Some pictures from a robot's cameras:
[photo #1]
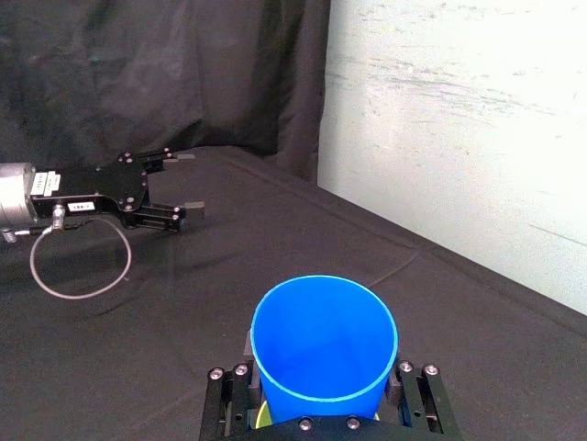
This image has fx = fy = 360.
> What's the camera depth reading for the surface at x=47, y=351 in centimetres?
About 32.3 centimetres.
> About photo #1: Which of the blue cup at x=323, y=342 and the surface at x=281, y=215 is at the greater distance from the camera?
The surface at x=281, y=215.
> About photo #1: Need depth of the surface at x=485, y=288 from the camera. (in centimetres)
About 40.5 centimetres.
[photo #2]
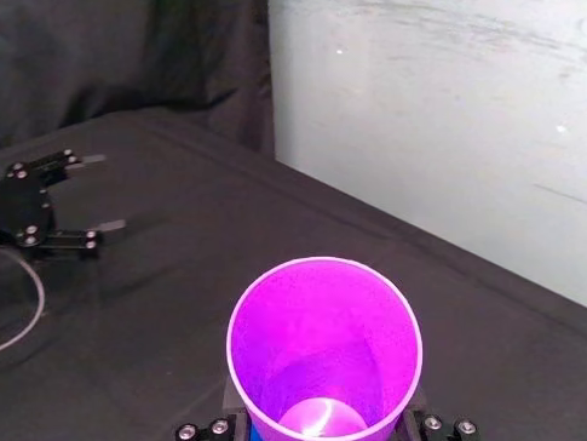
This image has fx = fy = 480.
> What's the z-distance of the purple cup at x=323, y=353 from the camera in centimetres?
About 18.7 centimetres.
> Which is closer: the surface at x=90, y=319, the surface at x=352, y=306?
The surface at x=352, y=306.
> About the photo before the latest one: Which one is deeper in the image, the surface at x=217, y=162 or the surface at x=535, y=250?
The surface at x=217, y=162.
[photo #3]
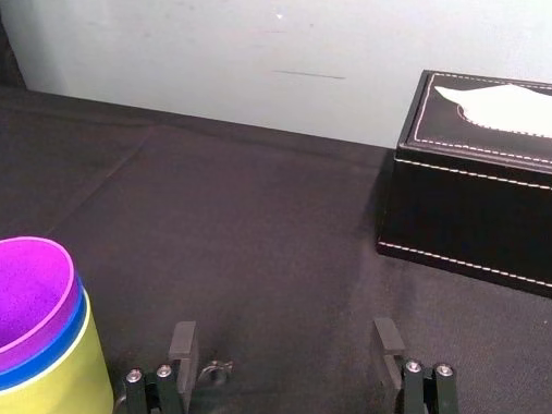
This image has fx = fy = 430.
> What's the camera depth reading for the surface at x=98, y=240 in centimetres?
About 34.3 centimetres.
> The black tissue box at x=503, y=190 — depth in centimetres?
About 25.8 centimetres.
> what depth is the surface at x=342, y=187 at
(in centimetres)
About 39.0 centimetres.
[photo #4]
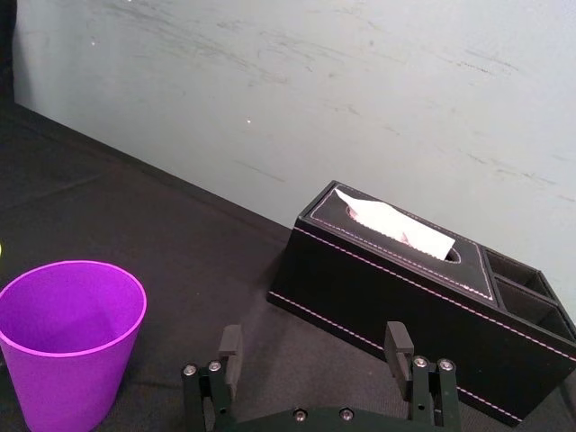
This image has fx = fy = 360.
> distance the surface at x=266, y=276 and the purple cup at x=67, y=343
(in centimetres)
About 19.4 centimetres.
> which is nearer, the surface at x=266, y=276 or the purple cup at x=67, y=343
The purple cup at x=67, y=343.
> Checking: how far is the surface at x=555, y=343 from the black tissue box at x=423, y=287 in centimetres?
About 10.1 centimetres.
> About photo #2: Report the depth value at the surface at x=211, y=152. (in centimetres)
About 70.5 centimetres.
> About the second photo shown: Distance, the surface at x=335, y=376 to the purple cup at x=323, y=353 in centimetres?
About 1.4 centimetres.
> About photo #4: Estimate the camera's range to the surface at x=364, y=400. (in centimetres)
About 27.6 centimetres.
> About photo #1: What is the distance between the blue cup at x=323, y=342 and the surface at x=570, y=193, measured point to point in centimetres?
About 58.7 centimetres.
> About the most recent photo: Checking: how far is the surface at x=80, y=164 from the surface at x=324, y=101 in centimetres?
About 41.7 centimetres.
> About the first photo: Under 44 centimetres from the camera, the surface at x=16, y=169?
Yep.
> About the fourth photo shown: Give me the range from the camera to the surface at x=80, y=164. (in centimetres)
About 44.7 centimetres.
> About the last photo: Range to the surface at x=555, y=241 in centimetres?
About 61.1 centimetres.
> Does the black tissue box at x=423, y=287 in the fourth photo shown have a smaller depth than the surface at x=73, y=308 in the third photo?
Nope.
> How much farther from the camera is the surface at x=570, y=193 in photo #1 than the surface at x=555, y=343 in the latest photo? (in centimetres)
31.5 centimetres.
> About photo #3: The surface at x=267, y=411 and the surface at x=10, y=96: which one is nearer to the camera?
The surface at x=267, y=411.
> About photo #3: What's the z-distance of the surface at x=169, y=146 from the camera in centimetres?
About 44.9 centimetres.
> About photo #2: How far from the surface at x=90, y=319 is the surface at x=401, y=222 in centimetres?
About 34.0 centimetres.
